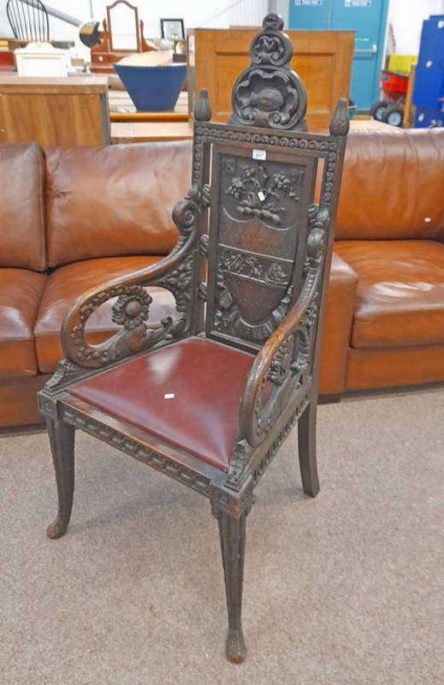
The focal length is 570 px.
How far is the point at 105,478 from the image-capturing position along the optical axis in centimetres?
181

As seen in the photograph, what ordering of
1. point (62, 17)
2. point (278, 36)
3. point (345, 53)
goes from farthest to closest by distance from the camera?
1. point (62, 17)
2. point (345, 53)
3. point (278, 36)

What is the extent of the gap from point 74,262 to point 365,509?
1.43m

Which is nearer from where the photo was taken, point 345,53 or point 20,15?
point 345,53

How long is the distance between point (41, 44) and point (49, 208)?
1631 mm

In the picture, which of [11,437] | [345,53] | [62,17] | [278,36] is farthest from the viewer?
[62,17]

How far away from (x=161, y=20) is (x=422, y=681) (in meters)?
7.43

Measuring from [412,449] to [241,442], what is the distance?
3.37 ft

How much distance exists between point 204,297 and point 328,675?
0.96 meters

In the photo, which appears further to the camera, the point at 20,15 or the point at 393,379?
the point at 20,15

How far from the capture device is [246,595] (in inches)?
55.8

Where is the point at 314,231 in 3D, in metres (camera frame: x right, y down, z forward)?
(0.21, -0.25, 1.29)

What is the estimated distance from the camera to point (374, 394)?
2.24 m

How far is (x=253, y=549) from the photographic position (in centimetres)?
155

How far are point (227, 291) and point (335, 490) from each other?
2.37ft

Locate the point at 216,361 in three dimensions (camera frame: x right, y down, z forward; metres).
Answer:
(-0.02, 0.05, 1.47)

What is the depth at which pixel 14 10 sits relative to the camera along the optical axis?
7.39 meters

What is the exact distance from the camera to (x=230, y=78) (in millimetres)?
2820

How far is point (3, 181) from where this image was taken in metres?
2.16

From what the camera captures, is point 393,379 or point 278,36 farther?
point 393,379

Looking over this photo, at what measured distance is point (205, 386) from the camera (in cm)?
136

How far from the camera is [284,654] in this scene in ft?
4.20

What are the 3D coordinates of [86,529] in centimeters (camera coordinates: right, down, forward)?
(-38, 53, 162)
